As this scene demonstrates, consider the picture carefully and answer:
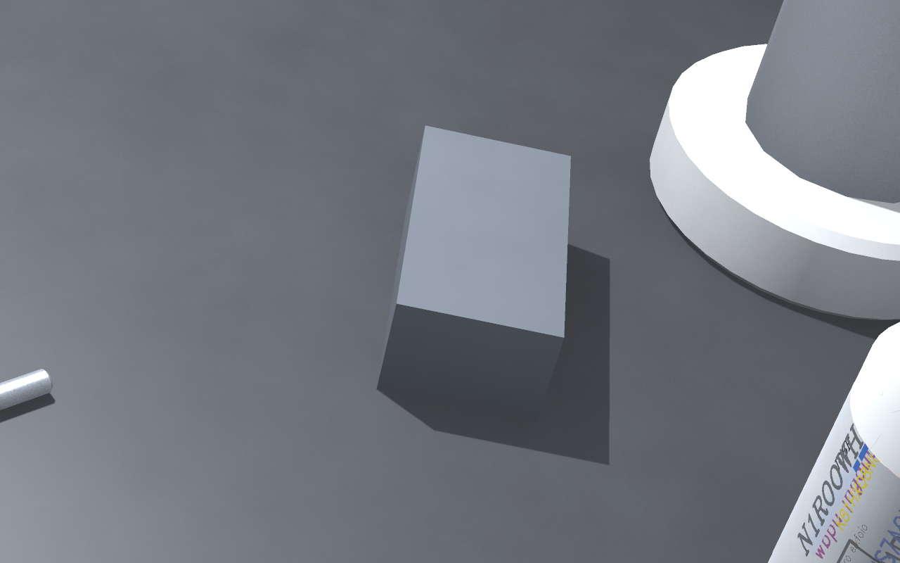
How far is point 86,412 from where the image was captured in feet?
1.612

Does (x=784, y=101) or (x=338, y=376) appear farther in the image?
(x=784, y=101)

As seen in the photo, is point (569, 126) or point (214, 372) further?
point (569, 126)

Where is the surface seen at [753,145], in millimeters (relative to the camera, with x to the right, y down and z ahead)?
(111, -50, 610)

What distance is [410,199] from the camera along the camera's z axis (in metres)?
0.567

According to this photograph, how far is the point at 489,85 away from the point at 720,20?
0.139 metres

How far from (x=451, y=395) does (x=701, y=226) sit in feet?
0.441

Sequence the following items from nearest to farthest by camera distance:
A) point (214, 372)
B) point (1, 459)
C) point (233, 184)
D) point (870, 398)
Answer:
point (870, 398)
point (1, 459)
point (214, 372)
point (233, 184)

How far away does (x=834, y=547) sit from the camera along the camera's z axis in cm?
43.8

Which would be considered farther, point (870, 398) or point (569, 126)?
point (569, 126)

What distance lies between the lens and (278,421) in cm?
50.4

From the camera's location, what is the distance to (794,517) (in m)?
0.461

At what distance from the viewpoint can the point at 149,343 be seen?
519 millimetres

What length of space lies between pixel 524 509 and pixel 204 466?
0.313 ft

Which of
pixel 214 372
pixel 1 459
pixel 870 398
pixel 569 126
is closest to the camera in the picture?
pixel 870 398

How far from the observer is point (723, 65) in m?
0.651

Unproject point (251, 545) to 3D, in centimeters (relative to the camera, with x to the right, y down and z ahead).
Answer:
(-5.6, 7.4, 46.5)

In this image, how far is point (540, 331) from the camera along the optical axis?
19.83 inches

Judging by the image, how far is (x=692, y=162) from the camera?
60.2 cm

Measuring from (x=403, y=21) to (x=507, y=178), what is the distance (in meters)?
0.159

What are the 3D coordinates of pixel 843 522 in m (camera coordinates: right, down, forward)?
(0.103, 0.063, 0.433)

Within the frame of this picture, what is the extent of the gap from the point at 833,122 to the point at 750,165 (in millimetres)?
34
